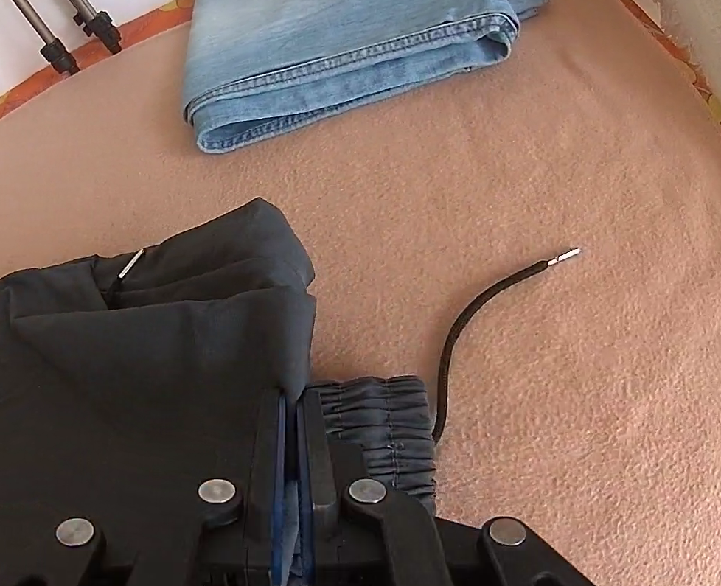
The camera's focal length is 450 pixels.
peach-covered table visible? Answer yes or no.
Yes

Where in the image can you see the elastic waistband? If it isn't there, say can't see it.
(382, 419)

